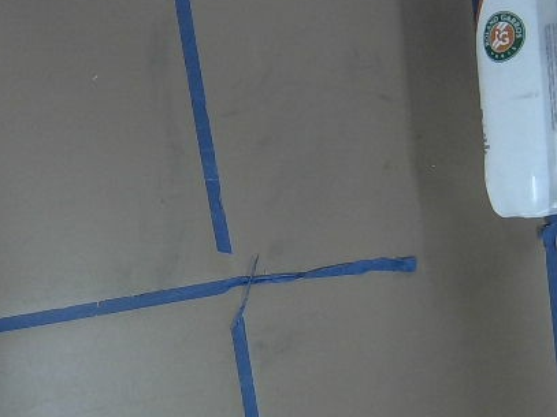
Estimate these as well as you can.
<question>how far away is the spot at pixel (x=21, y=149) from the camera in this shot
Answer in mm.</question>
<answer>Roughly 438 mm from the viewpoint.</answer>
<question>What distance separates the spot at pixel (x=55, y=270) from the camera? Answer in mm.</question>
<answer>446 mm.</answer>
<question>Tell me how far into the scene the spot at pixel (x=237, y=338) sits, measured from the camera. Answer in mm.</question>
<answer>Estimated at 460 mm.</answer>
